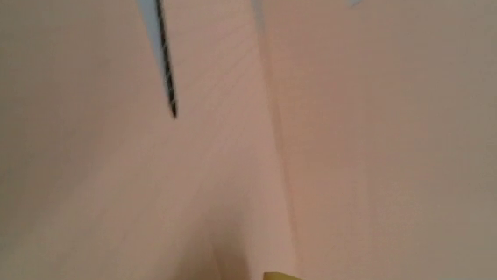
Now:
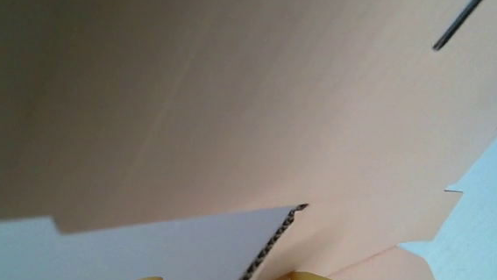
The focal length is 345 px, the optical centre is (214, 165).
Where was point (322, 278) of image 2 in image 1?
on the gripper
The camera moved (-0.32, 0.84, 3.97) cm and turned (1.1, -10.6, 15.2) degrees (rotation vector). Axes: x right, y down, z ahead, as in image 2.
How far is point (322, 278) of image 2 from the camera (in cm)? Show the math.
In image 1: it moves with the camera, so can't triangulate
Depth by eye ≈ 8.5 cm
